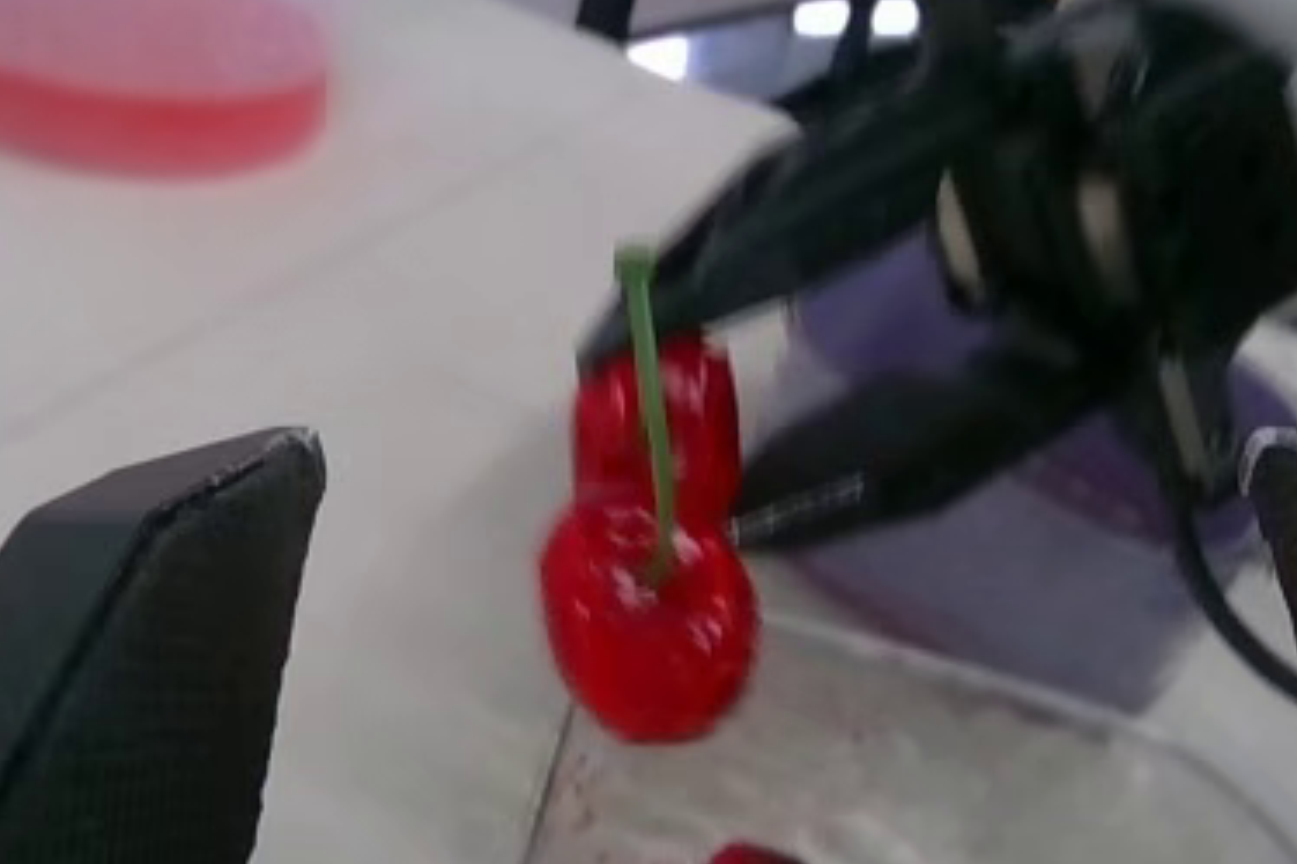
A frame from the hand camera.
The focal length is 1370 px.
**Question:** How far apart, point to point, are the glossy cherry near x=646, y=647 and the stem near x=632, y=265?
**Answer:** about 1.8 inches

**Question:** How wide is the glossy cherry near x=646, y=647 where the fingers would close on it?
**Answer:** about 1.0 inches

